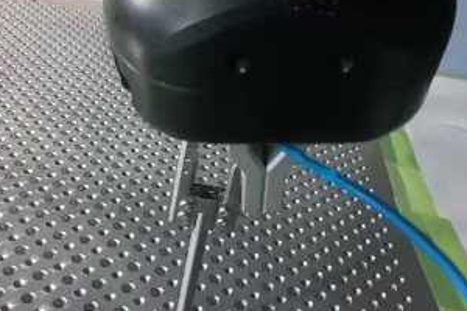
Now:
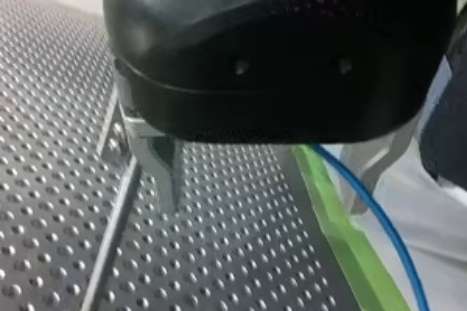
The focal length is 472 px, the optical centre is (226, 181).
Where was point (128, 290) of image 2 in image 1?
[213, 303]
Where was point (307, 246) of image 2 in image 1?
[385, 243]
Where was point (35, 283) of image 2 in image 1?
[138, 302]
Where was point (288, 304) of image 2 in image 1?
[363, 306]
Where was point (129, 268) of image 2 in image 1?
[214, 281]
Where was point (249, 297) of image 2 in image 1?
[324, 302]
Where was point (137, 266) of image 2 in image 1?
[221, 279]
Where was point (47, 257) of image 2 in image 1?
[146, 278]
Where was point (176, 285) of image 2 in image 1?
[256, 295]
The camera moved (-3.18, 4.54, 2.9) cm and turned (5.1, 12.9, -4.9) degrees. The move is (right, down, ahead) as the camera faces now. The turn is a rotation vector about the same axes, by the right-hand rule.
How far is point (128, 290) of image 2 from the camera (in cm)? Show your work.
Same point in image 1: (213, 303)
Lens distortion: small
With the camera's turn undone = (213, 303) rotated by (-5.1, -12.9, 4.9) degrees = (89, 348)
Disparity in y = 348 - 290 = 58 px
Pixels from centre = 348 - 181 = 167 px
Depth = (focal length × move down - pixels from centre × move ahead) / disparity = (472 × 4.54 - 167 × 2.9) / 58 = (2142.88 - 484.3) / 58 = 1658.58 / 58 = 28.6 cm
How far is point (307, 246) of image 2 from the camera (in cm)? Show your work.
Same point in image 1: (385, 243)
Lens distortion: small
With the camera's turn undone = (385, 243) rotated by (-5.1, -12.9, 4.9) degrees = (268, 291)
Disparity in y = 291 - 246 = 45 px
Pixels from centre = 291 - 181 = 110 px
Depth = (focal length × move down - pixels from centre × move ahead) / disparity = (472 × 4.54 - 110 × 2.9) / 45 = (2142.88 - 319) / 45 = 1823.88 / 45 = 40.5 cm
